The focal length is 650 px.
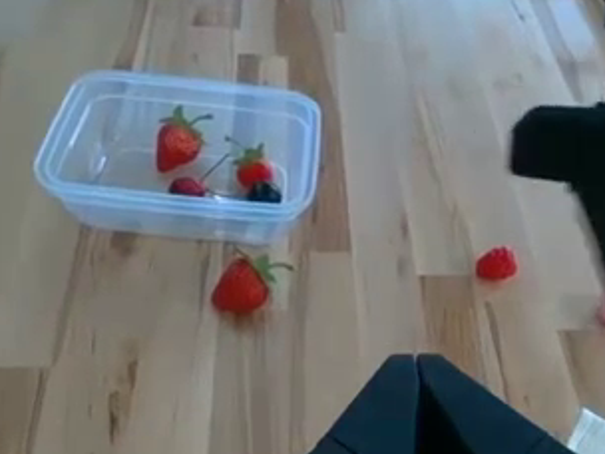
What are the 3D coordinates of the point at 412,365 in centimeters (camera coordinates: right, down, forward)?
(1.7, 2.1, 9.8)

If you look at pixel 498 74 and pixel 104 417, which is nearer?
pixel 104 417

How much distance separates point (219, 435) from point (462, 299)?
0.187 m

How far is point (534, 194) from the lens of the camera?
0.513 metres

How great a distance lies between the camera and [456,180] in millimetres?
515

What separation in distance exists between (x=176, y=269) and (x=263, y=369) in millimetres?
93

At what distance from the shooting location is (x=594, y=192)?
27.2 cm

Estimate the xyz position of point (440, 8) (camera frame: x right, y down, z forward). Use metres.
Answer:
(0.147, -0.228, 0.684)

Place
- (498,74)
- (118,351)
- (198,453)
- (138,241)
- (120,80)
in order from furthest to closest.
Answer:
(498,74)
(120,80)
(138,241)
(118,351)
(198,453)

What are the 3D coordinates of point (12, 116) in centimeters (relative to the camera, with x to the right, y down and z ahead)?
(-21.8, -8.3, 51.3)

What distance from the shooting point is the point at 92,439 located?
353 mm

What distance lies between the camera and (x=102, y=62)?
1.855ft

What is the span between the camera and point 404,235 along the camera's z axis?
0.471 metres

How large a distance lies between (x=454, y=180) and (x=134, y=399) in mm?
295

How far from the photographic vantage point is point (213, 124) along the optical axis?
1.680ft

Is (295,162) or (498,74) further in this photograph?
(498,74)

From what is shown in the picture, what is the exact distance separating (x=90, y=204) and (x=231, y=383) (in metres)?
0.143

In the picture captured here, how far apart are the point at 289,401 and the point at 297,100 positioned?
230 mm

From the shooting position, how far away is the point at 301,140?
494 mm

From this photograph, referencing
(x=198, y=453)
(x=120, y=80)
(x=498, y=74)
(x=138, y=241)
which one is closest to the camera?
(x=198, y=453)

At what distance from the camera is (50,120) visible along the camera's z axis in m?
0.514

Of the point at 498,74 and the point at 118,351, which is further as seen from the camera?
the point at 498,74

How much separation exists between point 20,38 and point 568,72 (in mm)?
505
